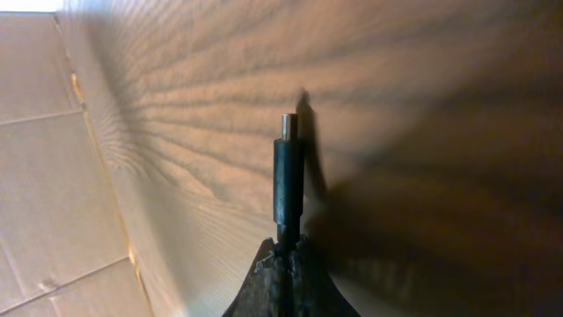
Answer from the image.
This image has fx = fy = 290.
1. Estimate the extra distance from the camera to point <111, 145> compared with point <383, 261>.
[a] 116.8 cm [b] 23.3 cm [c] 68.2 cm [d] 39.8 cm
d
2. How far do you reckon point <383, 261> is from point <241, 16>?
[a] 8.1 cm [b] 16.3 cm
a
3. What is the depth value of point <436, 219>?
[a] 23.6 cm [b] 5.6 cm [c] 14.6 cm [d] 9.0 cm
b
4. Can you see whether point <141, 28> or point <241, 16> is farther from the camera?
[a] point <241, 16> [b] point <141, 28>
b
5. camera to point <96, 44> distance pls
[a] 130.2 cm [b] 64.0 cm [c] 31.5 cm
c
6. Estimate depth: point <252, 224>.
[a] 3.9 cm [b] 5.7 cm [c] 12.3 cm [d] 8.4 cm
c
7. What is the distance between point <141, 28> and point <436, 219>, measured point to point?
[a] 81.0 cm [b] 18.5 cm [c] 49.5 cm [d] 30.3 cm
b
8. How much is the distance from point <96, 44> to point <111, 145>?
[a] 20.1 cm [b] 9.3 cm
a
